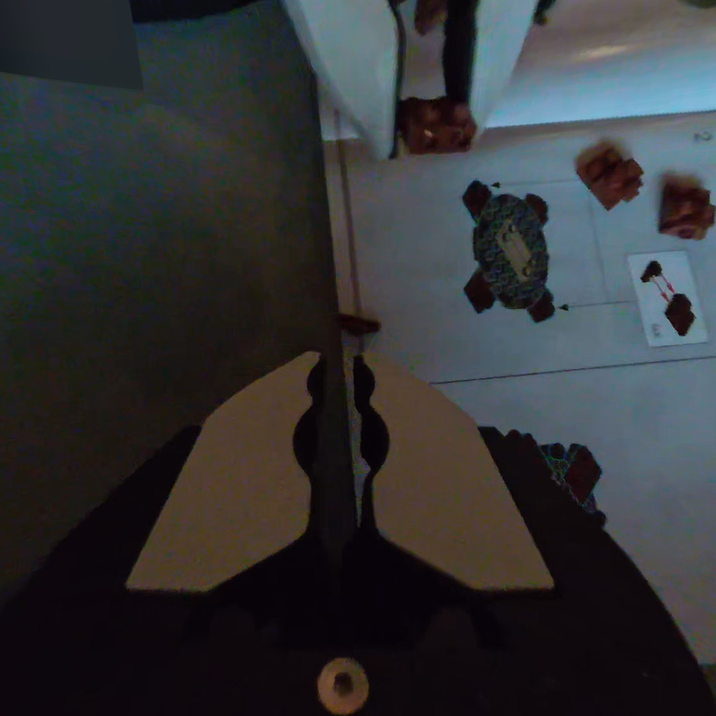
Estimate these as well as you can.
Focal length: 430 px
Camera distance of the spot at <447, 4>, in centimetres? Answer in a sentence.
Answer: Seen from the camera, the spot at <447, 4> lies at a depth of 11.5 centimetres.
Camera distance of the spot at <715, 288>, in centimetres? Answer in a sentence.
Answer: Seen from the camera, the spot at <715, 288> lies at a depth of 16.5 centimetres.
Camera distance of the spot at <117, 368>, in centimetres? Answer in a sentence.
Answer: Seen from the camera, the spot at <117, 368> lies at a depth of 14.8 centimetres.
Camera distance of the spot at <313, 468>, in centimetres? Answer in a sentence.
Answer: Seen from the camera, the spot at <313, 468> lies at a depth of 14.3 centimetres.
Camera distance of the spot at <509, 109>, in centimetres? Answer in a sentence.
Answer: Seen from the camera, the spot at <509, 109> lies at a depth of 17.8 centimetres.
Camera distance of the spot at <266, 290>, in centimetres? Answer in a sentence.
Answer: Seen from the camera, the spot at <266, 290> lies at a depth of 15.8 centimetres.
